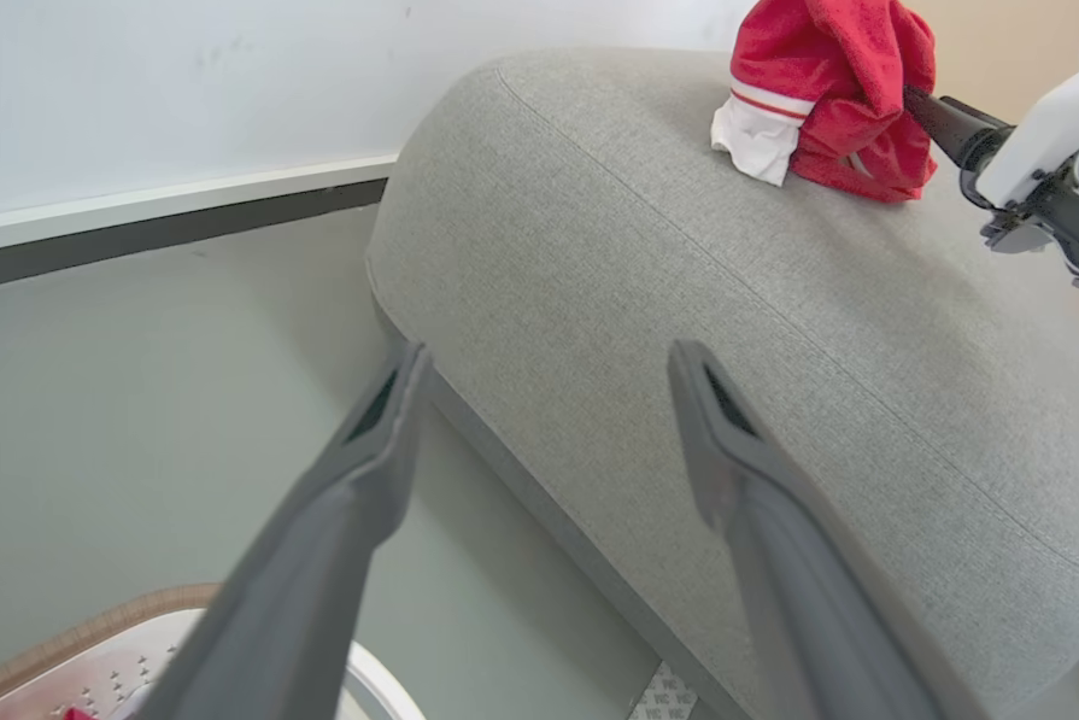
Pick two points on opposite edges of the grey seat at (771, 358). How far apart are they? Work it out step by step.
Actual size ≈ 51.1 cm
Opposite edges: (507, 59), (1054, 678)
Size in pixels = sqrt((1054 - 507)^2 + (678 - 59)^2) = 826 px
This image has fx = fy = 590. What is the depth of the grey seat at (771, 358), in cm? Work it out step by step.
Depth = focal length * actual size / size in pixels = 590 * 51.1 / 826 = 36.5 cm
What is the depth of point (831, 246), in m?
0.377
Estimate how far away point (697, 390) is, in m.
0.089
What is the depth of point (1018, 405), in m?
0.341
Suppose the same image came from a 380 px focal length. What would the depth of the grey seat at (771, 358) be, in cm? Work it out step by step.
Depth = focal length * actual size / size in pixels = 380 * 51.1 / 826 = 23.5 cm
